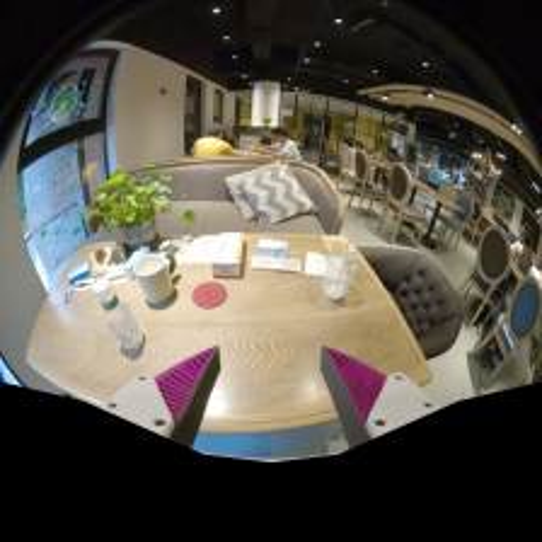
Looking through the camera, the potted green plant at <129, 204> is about 50.7 cm away.
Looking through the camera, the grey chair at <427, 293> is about 73.9 cm away.
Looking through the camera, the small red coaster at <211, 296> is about 50.4 cm away.
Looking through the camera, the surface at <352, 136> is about 505.6 cm away.
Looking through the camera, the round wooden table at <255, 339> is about 41.7 cm away.
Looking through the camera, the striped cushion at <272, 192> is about 129.0 cm away.
